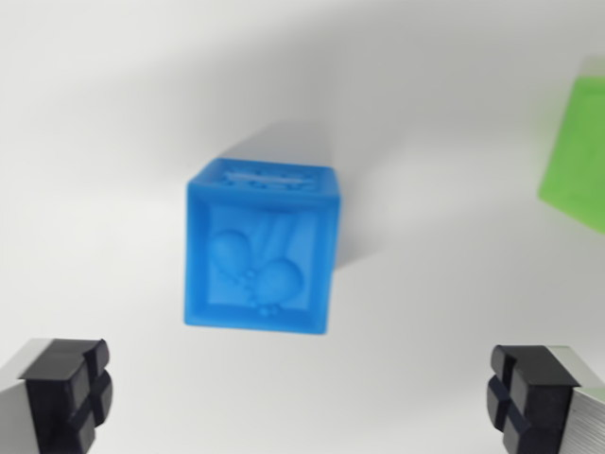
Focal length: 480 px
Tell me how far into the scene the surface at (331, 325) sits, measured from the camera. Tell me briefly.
Roughly 23.5 centimeters.
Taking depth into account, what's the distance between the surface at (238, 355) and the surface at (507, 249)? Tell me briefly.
About 13.9 centimeters apart.
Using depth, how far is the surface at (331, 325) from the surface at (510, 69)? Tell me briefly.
That's roughly 13.9 centimeters.
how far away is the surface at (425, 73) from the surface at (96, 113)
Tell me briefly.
Estimated: 14.0 centimeters.
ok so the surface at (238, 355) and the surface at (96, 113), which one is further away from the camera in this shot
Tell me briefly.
That would be the surface at (238, 355).
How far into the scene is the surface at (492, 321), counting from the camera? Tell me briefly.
Estimated at 23.4 centimeters.
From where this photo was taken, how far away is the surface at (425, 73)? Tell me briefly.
It's roughly 20.0 centimeters from the lens.
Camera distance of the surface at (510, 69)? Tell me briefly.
Approximately 19.9 centimeters.
